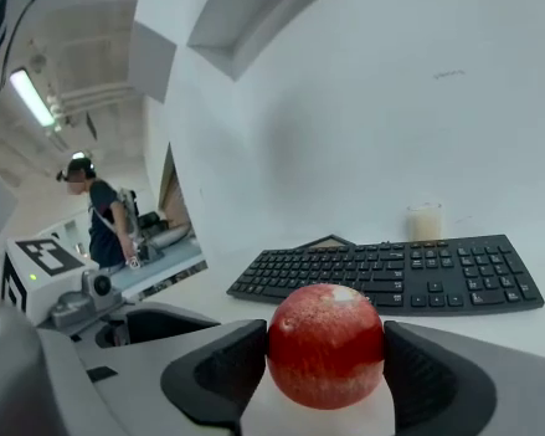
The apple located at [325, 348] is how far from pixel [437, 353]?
2.1 inches

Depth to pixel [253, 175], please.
26.6 inches

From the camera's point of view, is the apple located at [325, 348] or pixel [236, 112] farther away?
Pixel [236, 112]

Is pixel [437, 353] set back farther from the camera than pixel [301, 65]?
No

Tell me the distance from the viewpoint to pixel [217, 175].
24.3 inches

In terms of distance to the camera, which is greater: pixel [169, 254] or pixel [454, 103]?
Pixel [169, 254]

